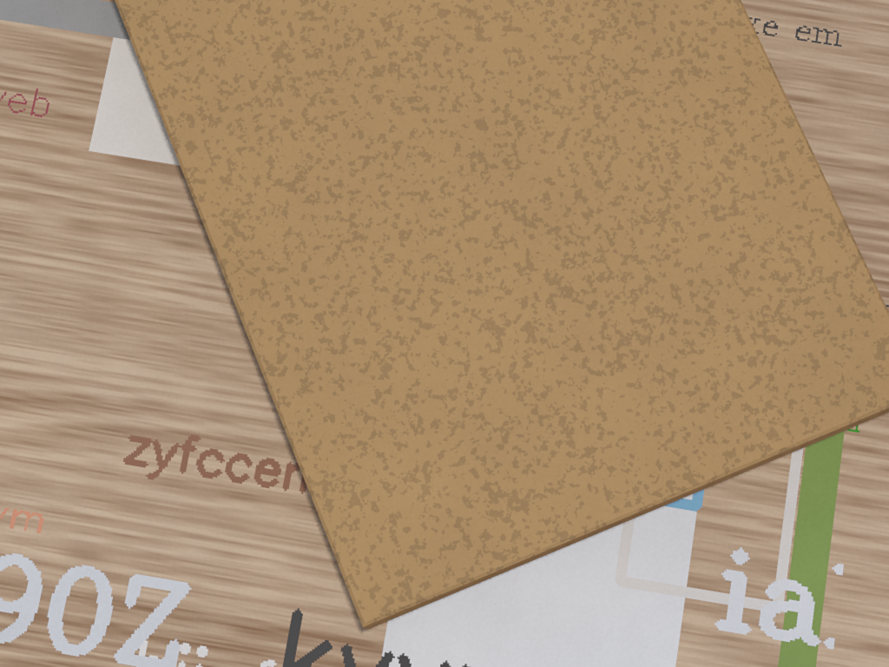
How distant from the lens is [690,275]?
40.6 cm

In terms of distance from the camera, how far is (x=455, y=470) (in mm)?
397

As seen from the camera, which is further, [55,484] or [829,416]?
[55,484]

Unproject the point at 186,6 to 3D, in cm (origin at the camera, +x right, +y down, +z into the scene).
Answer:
(-6.5, -8.3, 42.1)

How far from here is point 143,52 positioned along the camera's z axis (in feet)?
1.372

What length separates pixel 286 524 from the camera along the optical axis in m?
0.422

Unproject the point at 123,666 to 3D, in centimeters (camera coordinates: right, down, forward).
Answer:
(-8.0, 8.3, 41.6)

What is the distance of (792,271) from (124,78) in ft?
0.601

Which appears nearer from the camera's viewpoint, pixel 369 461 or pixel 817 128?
pixel 369 461

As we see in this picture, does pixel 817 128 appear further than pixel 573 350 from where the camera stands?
Yes

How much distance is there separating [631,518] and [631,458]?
0.026 m

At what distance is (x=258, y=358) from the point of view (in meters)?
0.403

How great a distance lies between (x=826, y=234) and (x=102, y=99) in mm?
193

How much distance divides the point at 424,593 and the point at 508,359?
0.059m

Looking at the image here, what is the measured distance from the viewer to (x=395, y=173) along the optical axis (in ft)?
1.350

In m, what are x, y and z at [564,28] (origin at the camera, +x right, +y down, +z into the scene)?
(0.030, -0.077, 0.419)

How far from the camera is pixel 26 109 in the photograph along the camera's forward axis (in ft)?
1.457

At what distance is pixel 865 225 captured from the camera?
17.16 inches

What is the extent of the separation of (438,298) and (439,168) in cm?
3.3

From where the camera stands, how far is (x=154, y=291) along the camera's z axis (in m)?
0.434

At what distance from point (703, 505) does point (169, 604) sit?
5.41 inches
